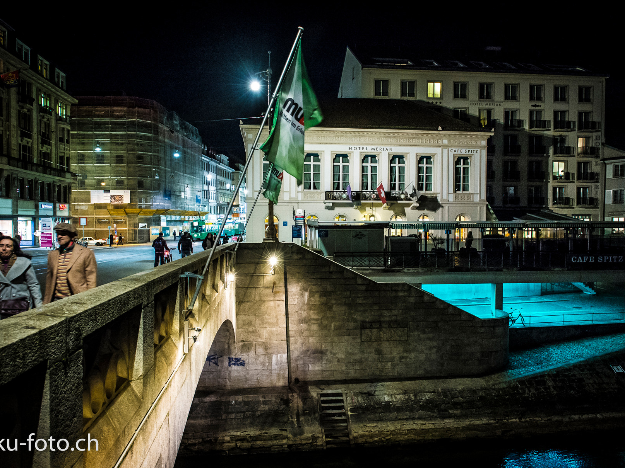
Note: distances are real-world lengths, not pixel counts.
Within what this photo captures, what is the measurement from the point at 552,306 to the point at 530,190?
2181 centimetres

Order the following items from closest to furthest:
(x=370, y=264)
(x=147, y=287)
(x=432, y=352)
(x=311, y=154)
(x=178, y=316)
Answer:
(x=147, y=287) → (x=178, y=316) → (x=432, y=352) → (x=370, y=264) → (x=311, y=154)

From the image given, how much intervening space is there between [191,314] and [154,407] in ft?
5.87

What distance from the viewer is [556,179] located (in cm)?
4033

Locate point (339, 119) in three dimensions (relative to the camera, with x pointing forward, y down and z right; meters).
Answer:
(30.26, -9.30, 2.16)

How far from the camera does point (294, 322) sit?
14.9 metres

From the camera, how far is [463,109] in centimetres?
3922

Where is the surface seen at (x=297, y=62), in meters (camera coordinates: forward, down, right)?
(7.70, -3.53, -0.31)

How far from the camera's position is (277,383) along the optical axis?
14.7m

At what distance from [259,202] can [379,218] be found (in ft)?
31.5

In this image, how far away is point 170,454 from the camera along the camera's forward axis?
4.73 metres

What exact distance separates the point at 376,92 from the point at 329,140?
12.4 meters

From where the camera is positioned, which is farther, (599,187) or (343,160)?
(599,187)

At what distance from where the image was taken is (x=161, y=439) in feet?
14.2

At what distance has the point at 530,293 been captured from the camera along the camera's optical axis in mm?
24515

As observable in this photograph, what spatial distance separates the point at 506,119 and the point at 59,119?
166ft

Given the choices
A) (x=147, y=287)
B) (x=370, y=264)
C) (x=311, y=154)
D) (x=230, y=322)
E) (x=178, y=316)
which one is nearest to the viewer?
(x=147, y=287)

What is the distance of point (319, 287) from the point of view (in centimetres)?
1494

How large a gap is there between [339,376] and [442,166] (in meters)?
21.4

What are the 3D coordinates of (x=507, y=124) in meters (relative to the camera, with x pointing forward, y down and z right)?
(39.81, -11.74, 20.83)

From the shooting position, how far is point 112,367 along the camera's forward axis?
332 centimetres

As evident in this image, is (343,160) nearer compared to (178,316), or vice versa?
(178,316)

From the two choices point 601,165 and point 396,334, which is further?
point 601,165
